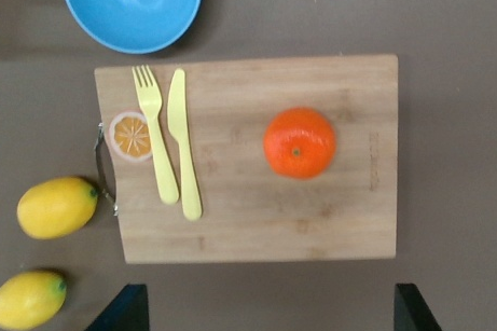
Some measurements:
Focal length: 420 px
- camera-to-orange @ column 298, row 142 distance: 16.1 inches
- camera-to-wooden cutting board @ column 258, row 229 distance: 19.4 inches
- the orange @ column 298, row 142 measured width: 2.9 inches
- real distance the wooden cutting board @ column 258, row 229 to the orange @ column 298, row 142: 5.5 inches
